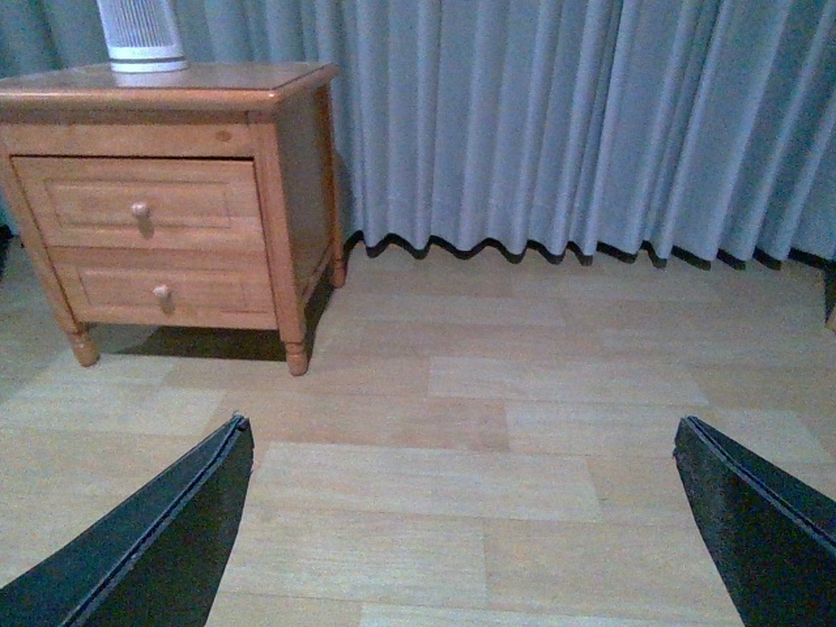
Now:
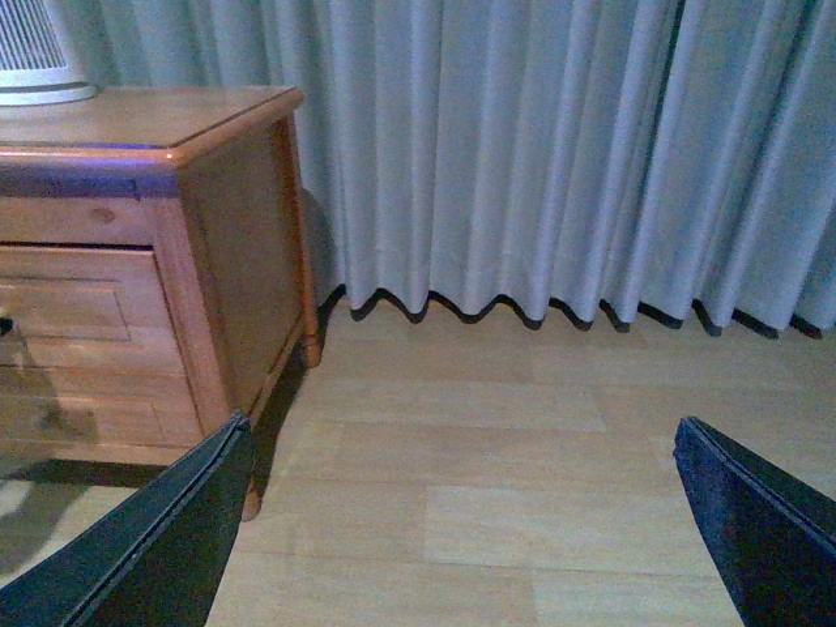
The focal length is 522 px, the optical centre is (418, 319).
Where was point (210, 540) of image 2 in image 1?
on the gripper
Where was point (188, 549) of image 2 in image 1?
on the gripper
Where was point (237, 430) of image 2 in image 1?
on the gripper
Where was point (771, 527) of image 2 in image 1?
on the gripper
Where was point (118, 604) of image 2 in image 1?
on the gripper
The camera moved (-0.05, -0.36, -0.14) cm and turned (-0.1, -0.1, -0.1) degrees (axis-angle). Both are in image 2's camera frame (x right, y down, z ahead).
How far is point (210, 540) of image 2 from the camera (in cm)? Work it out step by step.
In image 1: it moves with the camera, so can't triangulate
Estimated depth ≈ 8.4 cm
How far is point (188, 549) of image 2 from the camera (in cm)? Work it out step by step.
In image 1: it moves with the camera, so can't triangulate
Estimated depth ≈ 7.8 cm
